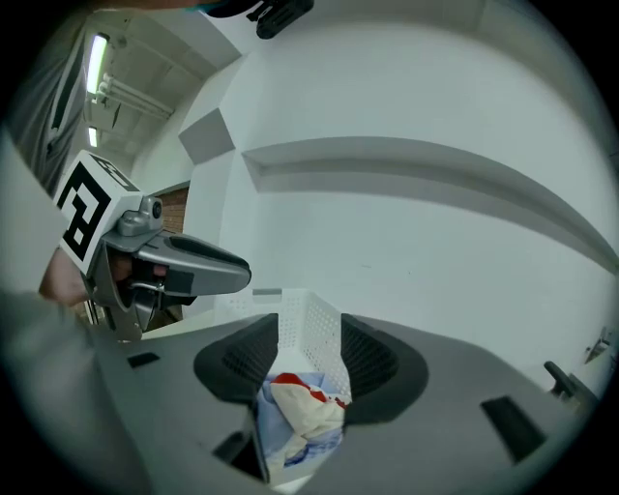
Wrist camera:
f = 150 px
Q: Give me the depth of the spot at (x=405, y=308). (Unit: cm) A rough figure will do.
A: The camera is 47 cm from the spot at (x=405, y=308).
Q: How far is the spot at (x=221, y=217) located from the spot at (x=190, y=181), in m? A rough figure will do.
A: It's about 0.63 m.
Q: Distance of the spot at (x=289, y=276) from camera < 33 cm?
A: no
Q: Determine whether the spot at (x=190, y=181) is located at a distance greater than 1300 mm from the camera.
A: no
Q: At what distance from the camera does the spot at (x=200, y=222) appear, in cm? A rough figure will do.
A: About 63 cm.
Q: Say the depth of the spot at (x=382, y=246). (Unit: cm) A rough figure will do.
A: The depth is 51 cm.
